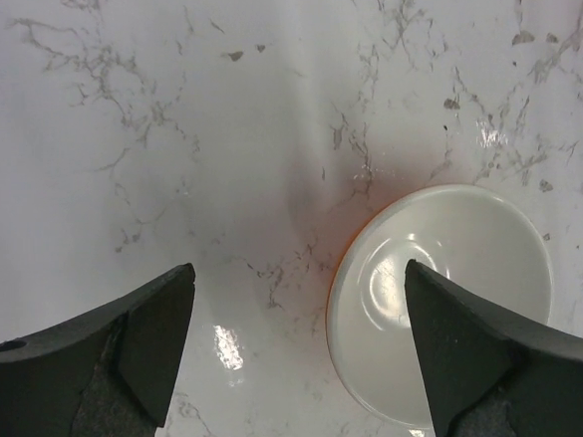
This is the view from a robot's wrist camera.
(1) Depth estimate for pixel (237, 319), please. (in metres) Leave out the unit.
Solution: 0.215
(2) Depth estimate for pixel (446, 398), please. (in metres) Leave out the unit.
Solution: 0.103
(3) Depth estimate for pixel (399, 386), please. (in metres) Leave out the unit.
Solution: 0.192
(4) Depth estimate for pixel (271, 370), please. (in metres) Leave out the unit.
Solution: 0.223
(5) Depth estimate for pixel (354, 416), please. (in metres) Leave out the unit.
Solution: 0.236
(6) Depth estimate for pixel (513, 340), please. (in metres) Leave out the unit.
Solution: 0.073
